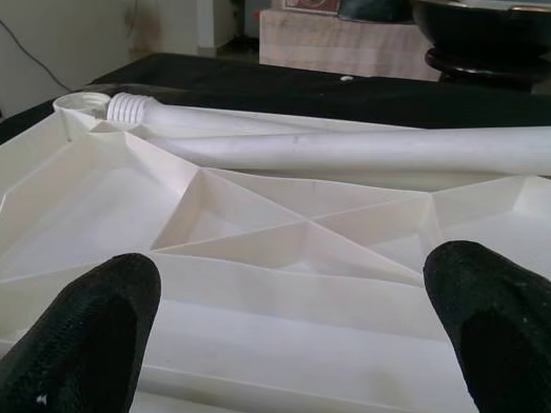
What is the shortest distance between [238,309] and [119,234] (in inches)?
4.06

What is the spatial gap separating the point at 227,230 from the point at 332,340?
11.3cm

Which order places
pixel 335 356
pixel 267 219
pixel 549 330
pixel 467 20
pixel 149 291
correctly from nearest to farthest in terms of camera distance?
pixel 549 330 → pixel 149 291 → pixel 335 356 → pixel 267 219 → pixel 467 20

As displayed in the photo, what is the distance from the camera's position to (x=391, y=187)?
13.07 inches

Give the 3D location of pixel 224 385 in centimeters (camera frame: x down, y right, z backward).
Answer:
(6.8, -1.9, -16.0)

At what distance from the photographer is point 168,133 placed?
36.6 cm

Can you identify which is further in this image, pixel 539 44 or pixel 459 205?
pixel 539 44

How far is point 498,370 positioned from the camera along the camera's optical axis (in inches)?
2.96

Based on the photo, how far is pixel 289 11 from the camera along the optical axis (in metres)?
1.19

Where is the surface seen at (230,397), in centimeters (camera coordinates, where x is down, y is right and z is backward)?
(7.3, -1.7, -16.0)

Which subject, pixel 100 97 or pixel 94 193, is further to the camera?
pixel 100 97

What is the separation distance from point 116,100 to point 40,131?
70 mm

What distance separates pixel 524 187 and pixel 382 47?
961 mm

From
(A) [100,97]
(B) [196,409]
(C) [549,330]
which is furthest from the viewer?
(A) [100,97]

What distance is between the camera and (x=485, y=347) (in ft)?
0.26

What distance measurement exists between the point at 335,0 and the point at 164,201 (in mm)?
1028

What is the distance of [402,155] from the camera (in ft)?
1.05

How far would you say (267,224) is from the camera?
28.1 cm

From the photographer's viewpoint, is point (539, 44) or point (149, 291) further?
point (539, 44)

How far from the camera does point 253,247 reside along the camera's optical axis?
0.788 feet

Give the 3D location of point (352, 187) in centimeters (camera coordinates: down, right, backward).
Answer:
(-1.4, 5.4, -30.6)

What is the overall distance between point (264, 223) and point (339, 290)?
8.7 centimetres

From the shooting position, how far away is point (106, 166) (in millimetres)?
347
